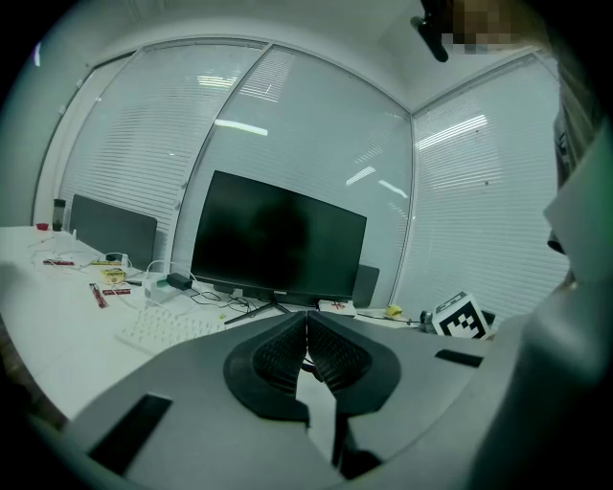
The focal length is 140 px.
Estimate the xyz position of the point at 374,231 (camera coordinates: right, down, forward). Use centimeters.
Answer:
(39.6, -6.8, 78.7)

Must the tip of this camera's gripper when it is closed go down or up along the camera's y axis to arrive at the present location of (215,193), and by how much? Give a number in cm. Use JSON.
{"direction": "up", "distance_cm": 21.0}

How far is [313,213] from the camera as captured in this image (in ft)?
1.69

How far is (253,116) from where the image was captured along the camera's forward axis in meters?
0.56

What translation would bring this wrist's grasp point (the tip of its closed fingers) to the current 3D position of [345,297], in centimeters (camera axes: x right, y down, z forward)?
(16.1, 17.7, 47.1)

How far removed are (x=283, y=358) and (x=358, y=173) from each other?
86.5 cm

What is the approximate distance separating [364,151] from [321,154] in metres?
0.29

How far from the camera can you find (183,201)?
1.655ft

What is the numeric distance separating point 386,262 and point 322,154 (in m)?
0.73

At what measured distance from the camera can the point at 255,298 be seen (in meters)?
0.58

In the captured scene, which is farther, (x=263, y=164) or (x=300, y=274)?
(x=263, y=164)

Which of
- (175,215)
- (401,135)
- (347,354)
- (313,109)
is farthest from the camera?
(401,135)

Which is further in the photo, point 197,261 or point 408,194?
point 408,194

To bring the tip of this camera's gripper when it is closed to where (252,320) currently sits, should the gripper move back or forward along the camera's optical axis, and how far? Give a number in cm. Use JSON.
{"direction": "forward", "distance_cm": 33.8}

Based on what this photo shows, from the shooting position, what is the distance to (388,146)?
31.44 inches

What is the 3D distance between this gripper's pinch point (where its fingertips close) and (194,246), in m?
0.45

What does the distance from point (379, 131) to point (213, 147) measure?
101.0cm

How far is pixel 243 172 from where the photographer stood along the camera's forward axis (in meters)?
0.58

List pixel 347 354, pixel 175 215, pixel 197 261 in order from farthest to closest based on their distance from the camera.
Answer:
pixel 175 215
pixel 197 261
pixel 347 354

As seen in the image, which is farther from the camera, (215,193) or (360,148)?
(360,148)

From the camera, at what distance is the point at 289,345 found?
2.99 inches

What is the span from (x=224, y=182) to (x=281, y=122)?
0.47m

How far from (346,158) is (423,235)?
66.9 centimetres

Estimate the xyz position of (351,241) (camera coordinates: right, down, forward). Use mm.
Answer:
(191, -5, 576)

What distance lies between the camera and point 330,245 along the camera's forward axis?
54.5 cm

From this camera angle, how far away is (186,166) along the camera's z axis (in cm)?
48.5

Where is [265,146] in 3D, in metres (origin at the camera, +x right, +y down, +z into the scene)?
(-0.184, -0.449, 0.591)
